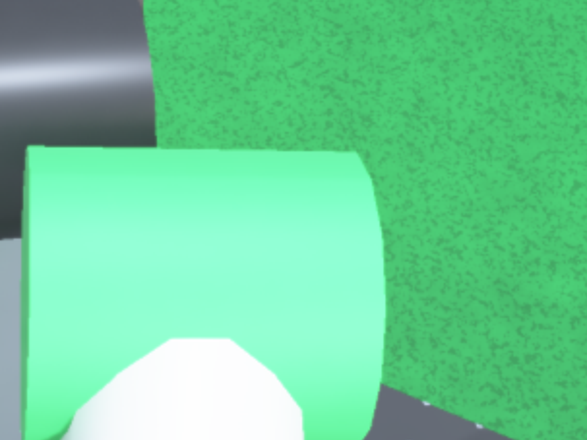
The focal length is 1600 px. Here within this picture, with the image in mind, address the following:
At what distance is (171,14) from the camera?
86.67 inches

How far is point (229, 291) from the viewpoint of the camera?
16.24 inches

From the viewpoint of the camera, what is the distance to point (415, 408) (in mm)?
981

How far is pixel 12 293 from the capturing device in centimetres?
58.3

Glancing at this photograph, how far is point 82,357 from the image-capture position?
407 millimetres

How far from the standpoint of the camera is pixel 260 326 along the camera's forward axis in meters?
0.414

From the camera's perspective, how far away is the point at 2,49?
51.4 cm

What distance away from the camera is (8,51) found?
0.515 meters

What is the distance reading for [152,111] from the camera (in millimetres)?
525
